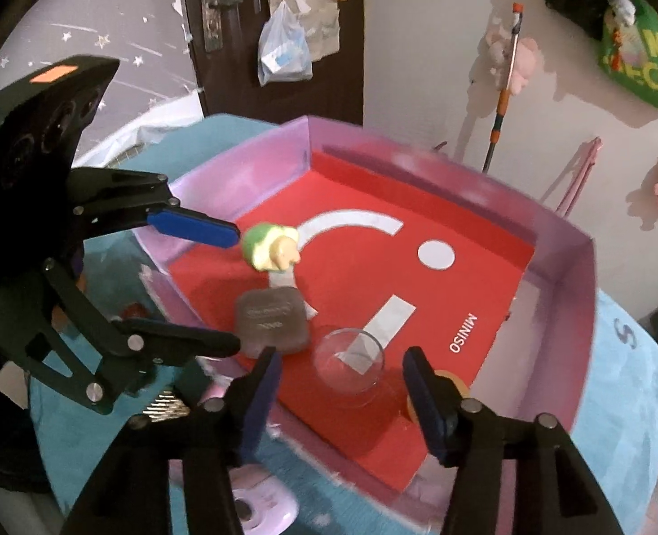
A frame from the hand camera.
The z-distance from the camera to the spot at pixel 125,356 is 8cm.
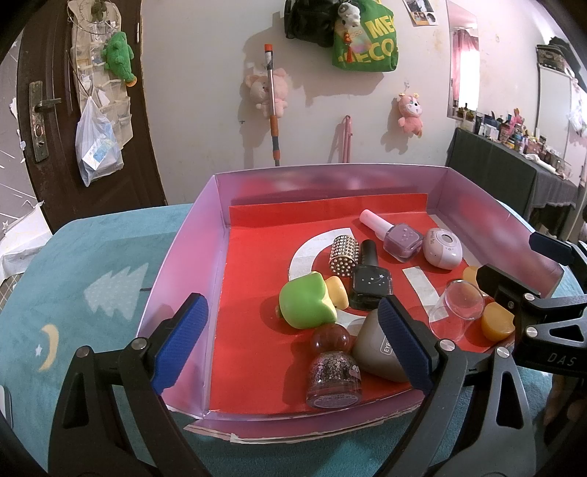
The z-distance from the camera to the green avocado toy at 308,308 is 14cm.
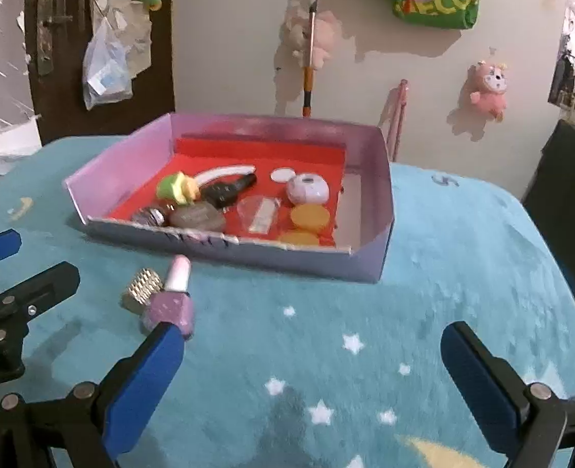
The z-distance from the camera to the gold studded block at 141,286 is 22cm.
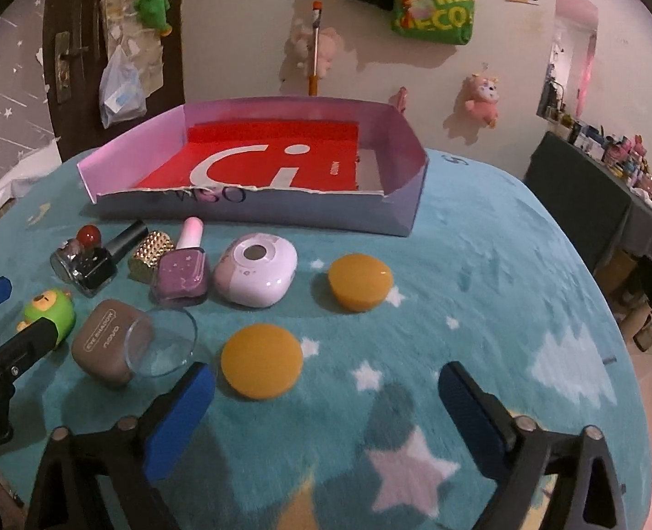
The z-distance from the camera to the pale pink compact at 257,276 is 15cm.
